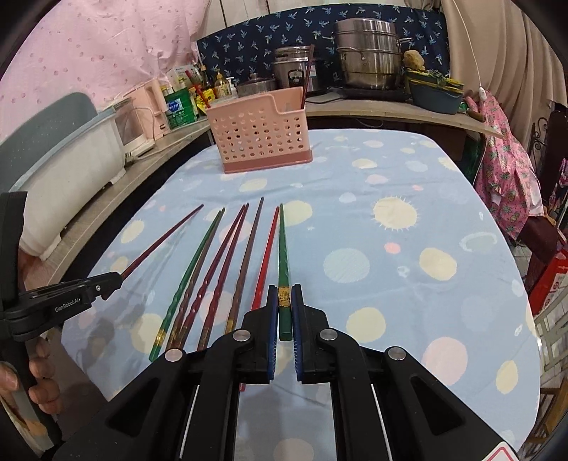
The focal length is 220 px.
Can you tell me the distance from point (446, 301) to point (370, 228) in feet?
0.41

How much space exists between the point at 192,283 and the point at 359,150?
15.62 inches

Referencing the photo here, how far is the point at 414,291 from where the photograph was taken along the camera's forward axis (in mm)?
184

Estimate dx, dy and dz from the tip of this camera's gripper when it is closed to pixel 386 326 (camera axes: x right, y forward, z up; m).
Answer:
(0.087, 0.038, -0.041)

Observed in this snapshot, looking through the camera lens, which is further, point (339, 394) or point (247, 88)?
point (247, 88)

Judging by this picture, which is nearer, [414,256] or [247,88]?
[414,256]

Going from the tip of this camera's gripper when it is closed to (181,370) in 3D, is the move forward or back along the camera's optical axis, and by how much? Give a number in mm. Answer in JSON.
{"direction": "back", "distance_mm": 77}

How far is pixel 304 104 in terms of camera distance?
0.36 m

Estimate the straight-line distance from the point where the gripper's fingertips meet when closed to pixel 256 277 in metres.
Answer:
0.11

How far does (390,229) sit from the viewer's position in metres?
0.24

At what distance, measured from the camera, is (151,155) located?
20.09 inches

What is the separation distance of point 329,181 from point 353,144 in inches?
6.87

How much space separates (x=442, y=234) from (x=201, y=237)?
0.33m

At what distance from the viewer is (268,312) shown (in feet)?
0.28

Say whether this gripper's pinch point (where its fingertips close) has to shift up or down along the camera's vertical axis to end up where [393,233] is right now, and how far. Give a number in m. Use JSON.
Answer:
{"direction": "up", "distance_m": 0.042}

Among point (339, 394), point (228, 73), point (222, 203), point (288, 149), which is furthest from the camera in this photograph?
point (228, 73)

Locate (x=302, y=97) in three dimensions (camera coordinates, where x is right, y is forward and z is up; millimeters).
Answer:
(33, 352, 265)

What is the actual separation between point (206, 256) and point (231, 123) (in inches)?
10.02

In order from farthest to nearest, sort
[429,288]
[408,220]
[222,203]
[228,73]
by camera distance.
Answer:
[228,73], [222,203], [408,220], [429,288]

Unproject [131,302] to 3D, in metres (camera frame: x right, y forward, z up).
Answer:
(-0.209, 0.235, -0.086)

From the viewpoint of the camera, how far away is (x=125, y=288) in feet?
0.83

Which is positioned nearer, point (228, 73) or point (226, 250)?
point (226, 250)

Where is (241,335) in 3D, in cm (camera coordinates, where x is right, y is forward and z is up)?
(-1.5, 6.9, -3.3)

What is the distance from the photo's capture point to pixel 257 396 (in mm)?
144

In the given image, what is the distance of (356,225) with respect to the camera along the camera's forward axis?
0.26m

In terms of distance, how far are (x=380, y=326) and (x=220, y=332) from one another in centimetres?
14.8

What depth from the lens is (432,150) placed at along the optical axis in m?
0.39
